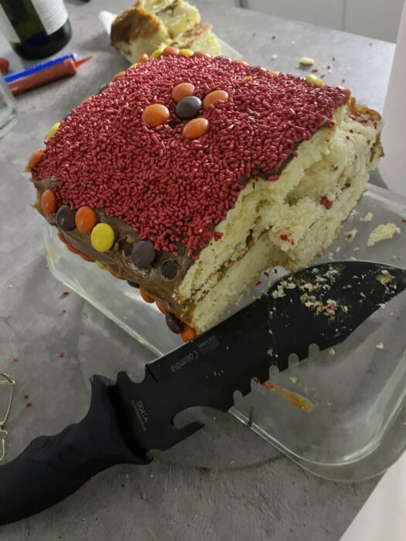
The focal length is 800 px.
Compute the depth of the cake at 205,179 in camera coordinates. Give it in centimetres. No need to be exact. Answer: 46 cm.
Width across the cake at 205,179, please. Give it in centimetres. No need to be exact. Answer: 16 cm.
